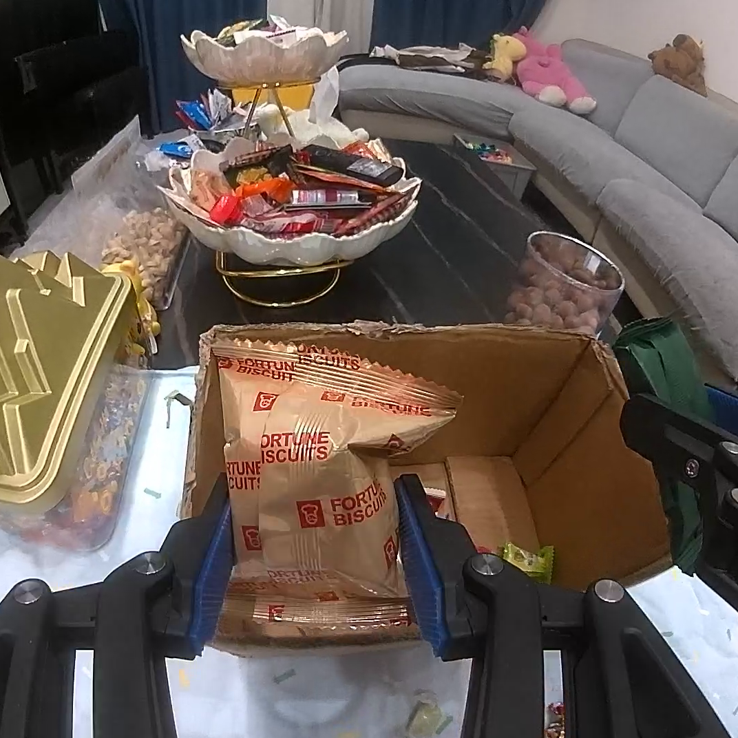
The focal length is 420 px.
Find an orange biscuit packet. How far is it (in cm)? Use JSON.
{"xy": [316, 420], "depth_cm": 9.6}
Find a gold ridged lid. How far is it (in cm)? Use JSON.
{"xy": [40, 323], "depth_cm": 22.7}
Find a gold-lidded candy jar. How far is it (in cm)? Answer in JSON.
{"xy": [568, 286], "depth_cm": 28.3}
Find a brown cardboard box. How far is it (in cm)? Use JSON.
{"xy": [538, 463], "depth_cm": 29.0}
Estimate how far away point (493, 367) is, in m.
0.239
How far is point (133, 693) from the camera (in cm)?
4.3
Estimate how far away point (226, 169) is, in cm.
48.0
